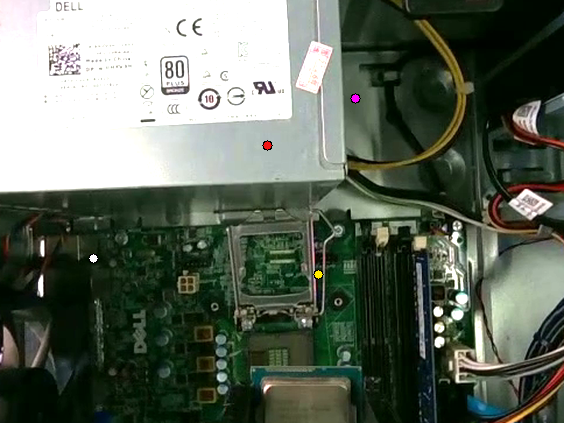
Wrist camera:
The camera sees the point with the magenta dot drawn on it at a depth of 12 inches.
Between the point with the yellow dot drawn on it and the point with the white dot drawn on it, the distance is 5 inches.
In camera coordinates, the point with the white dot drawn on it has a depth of 11 inches.
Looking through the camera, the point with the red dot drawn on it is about 6 inches away.
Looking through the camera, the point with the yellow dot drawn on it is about 11 inches away.
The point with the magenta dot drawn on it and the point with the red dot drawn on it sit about 7 inches from each other.
